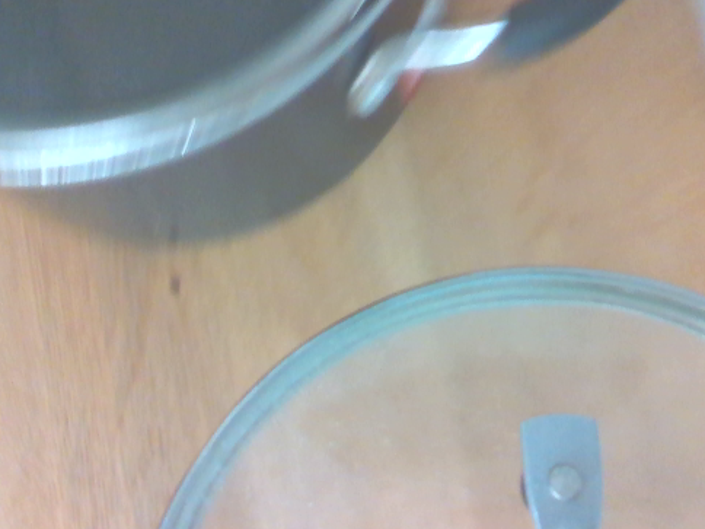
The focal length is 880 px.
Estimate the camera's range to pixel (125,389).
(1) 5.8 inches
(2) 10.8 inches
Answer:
2
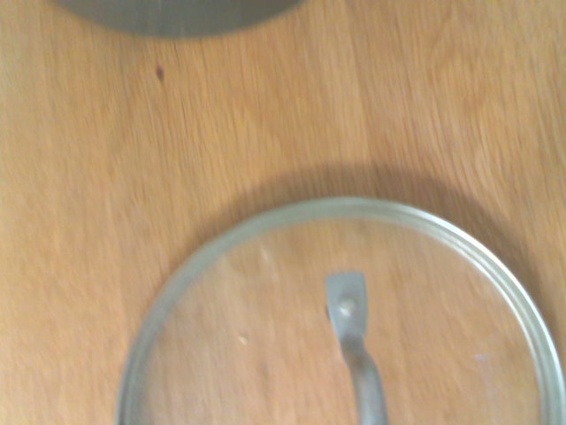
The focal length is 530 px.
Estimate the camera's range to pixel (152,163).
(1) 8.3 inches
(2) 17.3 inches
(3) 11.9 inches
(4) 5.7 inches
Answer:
1
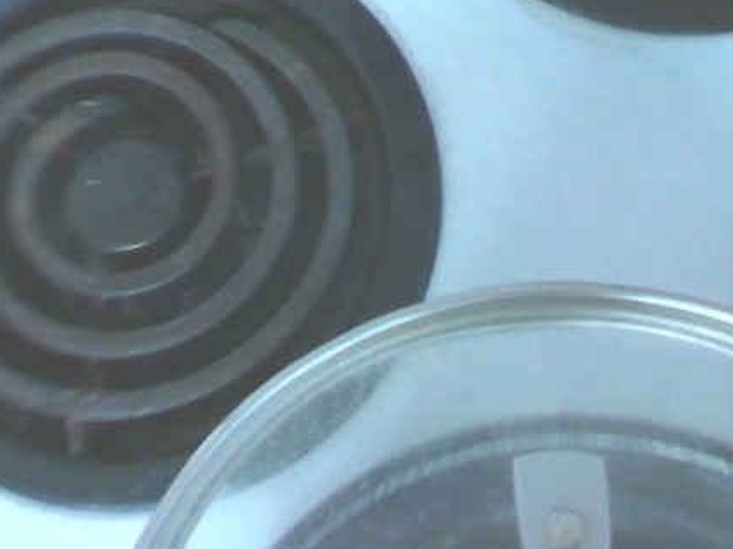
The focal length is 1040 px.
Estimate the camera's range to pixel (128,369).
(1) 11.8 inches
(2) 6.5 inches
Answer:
1
